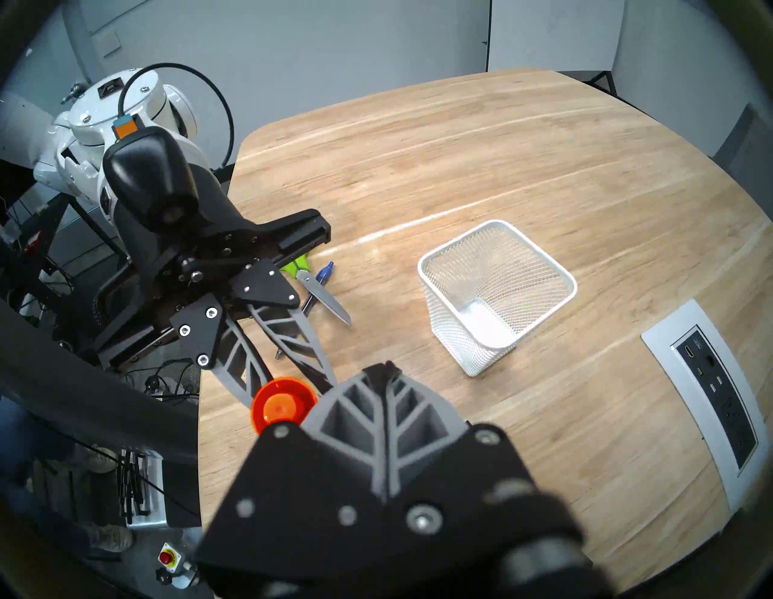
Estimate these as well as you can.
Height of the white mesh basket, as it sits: 11.1 centimeters
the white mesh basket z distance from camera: 31.1 centimeters
